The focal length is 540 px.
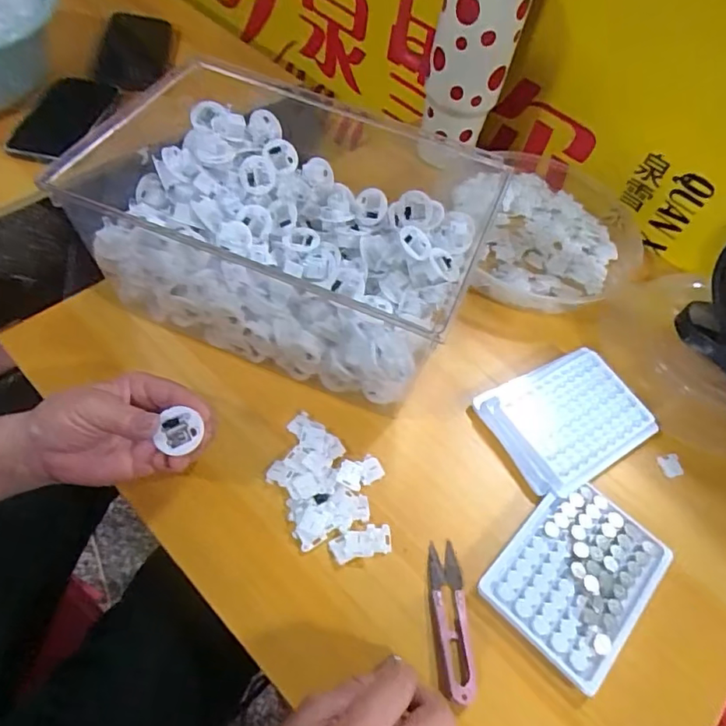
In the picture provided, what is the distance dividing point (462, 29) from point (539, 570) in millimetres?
503

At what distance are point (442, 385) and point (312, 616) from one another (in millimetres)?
222

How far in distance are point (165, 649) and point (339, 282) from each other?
0.325 metres

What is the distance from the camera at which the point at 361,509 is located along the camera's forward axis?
1.353 ft

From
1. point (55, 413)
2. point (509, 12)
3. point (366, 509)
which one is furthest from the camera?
point (509, 12)

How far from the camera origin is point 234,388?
46.1 centimetres

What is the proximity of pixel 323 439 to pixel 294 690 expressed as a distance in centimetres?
17.4

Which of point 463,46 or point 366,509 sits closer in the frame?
point 366,509

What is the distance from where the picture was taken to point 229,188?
47.0 centimetres

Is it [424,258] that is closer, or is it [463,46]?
[424,258]

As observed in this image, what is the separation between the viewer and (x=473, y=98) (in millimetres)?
582

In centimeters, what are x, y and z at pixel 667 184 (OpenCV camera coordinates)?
(33.1, -19.5, 58.4)

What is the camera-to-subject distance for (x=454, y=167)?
26.04 inches

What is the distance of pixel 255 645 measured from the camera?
357mm

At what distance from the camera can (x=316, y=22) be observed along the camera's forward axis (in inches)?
30.97

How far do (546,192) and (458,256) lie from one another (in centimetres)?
25.2

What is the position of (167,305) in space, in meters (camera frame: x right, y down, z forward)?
(-0.165, -0.048, 0.453)

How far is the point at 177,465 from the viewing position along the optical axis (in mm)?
370

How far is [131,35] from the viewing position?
75.3 centimetres

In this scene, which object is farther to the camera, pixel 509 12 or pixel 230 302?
pixel 509 12

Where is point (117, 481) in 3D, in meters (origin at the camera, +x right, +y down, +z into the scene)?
(-0.181, 0.087, 0.394)

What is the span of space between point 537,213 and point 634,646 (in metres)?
0.454

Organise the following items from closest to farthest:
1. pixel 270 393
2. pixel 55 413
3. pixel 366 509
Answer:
pixel 55 413
pixel 366 509
pixel 270 393
